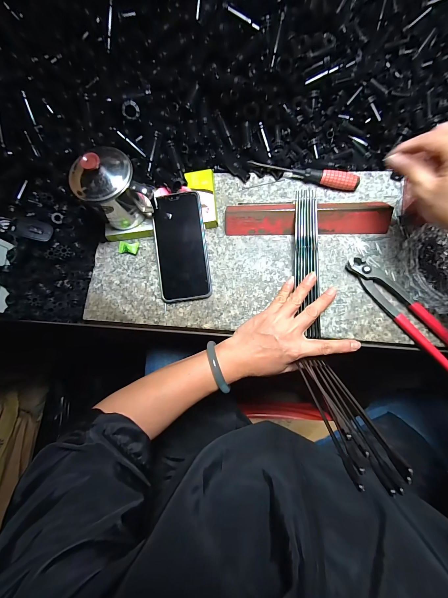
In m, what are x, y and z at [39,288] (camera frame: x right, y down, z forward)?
(-0.299, -0.017, 0.417)

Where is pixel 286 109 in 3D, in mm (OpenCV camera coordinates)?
(99, -299, 406)

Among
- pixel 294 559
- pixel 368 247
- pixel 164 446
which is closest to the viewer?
pixel 294 559

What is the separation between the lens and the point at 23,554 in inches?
7.40

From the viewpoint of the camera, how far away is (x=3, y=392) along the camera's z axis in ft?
3.300

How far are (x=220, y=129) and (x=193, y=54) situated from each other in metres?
0.103

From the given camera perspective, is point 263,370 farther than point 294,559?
Yes

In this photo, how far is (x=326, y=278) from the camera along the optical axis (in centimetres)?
36.8

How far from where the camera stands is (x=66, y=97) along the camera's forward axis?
41.7cm

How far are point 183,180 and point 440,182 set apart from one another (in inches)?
12.48

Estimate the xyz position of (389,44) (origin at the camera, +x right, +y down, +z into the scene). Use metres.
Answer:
(0.261, -0.401, 0.406)

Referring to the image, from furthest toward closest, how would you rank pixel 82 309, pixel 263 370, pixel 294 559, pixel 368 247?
pixel 82 309
pixel 368 247
pixel 263 370
pixel 294 559

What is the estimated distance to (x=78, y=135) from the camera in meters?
0.429

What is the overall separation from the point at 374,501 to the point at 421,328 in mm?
211

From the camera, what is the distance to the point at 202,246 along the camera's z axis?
376 mm

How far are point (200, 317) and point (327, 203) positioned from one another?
0.261 m

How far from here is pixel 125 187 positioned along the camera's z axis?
0.336m

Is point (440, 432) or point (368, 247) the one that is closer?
point (368, 247)

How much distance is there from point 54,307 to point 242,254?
314mm

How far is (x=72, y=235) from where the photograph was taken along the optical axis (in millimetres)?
428

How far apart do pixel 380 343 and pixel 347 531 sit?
21.6cm

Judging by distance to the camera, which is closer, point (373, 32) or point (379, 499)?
point (379, 499)

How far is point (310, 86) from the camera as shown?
15.48 inches
